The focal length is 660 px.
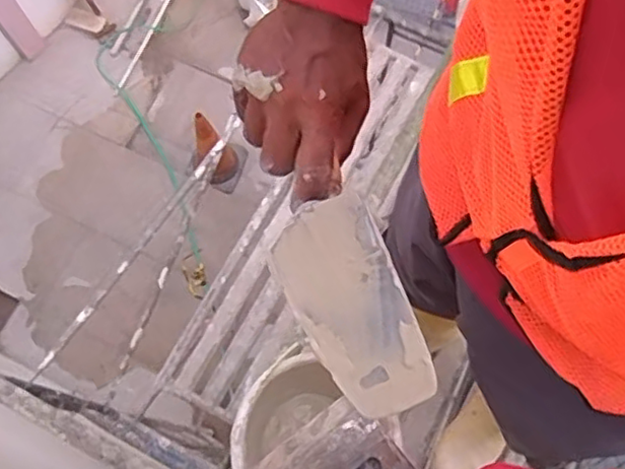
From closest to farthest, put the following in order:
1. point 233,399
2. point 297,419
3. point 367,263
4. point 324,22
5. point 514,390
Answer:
1. point 367,263
2. point 324,22
3. point 514,390
4. point 297,419
5. point 233,399

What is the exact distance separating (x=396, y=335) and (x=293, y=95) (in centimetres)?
17.2

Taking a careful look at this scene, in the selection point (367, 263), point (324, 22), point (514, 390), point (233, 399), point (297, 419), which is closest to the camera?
point (367, 263)

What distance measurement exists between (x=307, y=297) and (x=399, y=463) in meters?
0.128

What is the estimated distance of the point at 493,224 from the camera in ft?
1.335

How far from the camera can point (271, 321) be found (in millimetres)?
2226

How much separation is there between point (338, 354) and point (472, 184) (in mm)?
145

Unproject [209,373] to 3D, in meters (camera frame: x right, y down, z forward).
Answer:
(-0.333, 0.449, 2.152)

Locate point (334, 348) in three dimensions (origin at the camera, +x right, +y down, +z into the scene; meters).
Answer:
(0.014, 0.075, 0.431)

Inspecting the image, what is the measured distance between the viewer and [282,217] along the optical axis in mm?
2198

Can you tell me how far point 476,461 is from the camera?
1173 mm

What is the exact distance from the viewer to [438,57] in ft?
8.407

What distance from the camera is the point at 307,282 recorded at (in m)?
0.441

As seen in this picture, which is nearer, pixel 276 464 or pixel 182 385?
pixel 276 464

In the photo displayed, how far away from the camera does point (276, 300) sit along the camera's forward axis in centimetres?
224.0

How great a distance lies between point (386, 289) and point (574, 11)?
0.671ft

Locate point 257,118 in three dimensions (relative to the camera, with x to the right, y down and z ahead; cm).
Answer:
(-4.0, -8.3, 47.6)

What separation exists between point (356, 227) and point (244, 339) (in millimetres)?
1816

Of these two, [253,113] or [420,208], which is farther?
[420,208]

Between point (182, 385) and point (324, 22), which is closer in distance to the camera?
point (324, 22)

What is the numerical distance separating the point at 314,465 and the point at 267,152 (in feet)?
0.710

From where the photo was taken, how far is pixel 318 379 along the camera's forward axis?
126.4 centimetres

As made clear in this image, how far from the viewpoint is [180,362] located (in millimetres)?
2166
